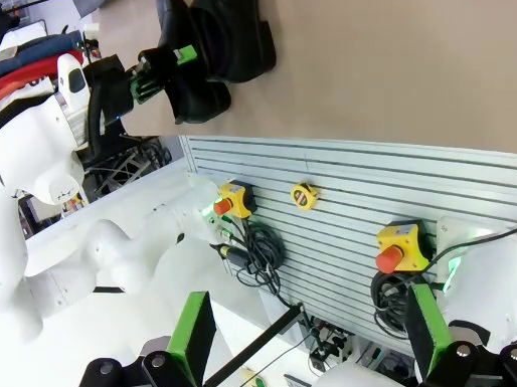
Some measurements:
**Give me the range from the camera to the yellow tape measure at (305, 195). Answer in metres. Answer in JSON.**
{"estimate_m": 0.80}

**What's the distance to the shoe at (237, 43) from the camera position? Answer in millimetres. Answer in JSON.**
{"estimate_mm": 437}

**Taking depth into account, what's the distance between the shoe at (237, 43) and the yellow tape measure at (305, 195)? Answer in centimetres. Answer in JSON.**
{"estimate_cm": 42}

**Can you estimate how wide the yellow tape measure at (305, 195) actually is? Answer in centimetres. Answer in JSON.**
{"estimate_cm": 6}

